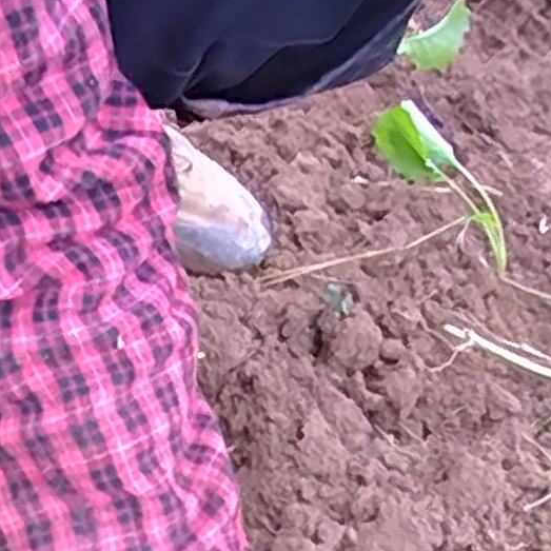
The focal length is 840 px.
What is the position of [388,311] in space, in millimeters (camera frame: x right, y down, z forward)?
(83, 27, 617)

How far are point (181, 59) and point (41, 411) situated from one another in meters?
0.127

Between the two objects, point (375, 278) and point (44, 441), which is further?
point (375, 278)

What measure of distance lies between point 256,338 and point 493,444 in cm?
17.1

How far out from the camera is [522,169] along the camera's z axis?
2.401ft

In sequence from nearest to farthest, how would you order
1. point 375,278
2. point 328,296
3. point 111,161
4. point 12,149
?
point 12,149, point 111,161, point 328,296, point 375,278

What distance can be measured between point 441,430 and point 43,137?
0.392m

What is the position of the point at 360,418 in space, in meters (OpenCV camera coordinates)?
(0.056, 0.095, 0.546)

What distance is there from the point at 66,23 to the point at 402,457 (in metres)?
0.361

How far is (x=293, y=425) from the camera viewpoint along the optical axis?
516mm

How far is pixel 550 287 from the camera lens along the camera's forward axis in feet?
2.227

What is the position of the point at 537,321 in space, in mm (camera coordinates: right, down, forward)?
(211, 38, 666)

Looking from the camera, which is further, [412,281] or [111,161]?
[412,281]

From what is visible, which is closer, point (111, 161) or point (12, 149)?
point (12, 149)

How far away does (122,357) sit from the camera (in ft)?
0.969

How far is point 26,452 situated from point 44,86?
12.2cm

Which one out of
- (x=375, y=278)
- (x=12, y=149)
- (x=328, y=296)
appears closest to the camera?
(x=12, y=149)

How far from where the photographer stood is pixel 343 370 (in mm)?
574

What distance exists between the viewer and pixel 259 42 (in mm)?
284

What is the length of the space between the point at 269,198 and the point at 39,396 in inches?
14.76

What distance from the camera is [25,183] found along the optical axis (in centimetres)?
25.5

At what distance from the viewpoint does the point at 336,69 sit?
344 millimetres

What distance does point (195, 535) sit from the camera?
0.985ft
